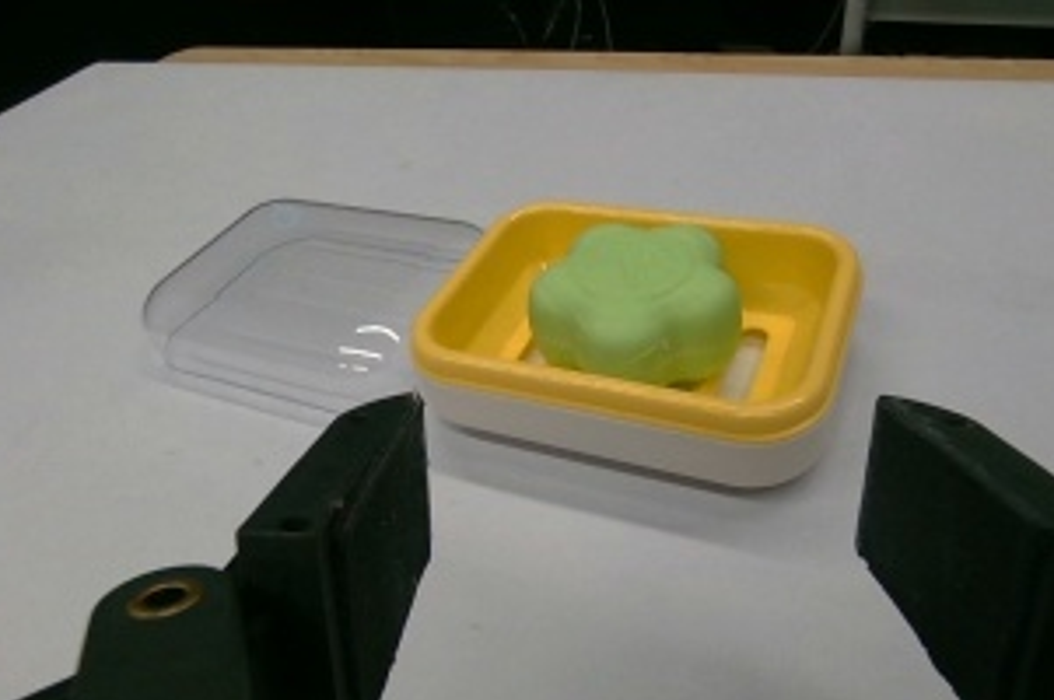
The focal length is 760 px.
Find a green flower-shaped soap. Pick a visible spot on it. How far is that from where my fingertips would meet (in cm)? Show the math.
Where the fingertips would meet: at (640, 464), depth: about 11.2 cm
Green flower-shaped soap: at (635, 295), depth: about 22.0 cm
Forward = object depth - fingertip depth = 22.0 - 11.2 = 10.8 cm
Right of the fingertips: about 0.7 cm
Down from the fingertips: about -4.2 cm
Straight-line distance = sqrt(forward^2 + right^2 + down^2) = sqrt(10.8^2 + 0.7^2 + (-4.2)^2) = 11.6 cm
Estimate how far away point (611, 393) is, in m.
0.209
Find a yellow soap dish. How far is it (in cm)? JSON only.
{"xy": [639, 411], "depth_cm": 20.8}
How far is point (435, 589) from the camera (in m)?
0.215
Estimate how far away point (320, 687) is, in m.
0.070
